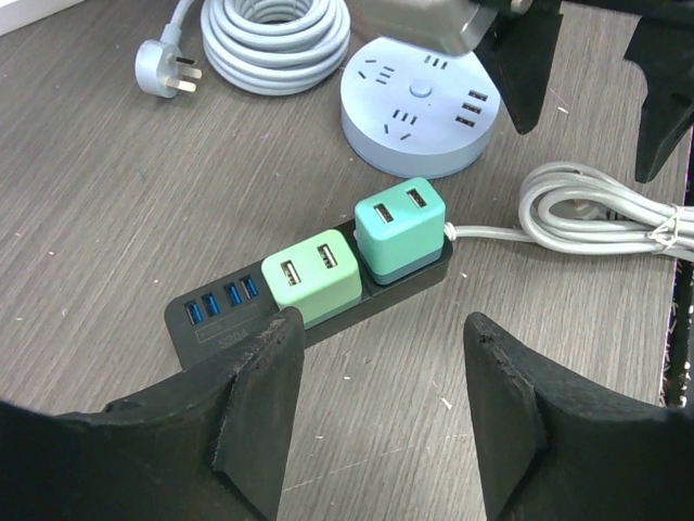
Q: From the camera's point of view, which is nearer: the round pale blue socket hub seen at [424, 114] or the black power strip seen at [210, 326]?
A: The black power strip.
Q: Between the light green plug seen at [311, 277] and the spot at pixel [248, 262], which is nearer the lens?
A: The light green plug seen at [311, 277].
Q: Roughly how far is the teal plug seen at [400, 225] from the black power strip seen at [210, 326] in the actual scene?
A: 111 millimeters.
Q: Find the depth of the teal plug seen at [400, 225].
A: 215 millimeters.
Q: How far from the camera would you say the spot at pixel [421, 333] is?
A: 273 millimeters.
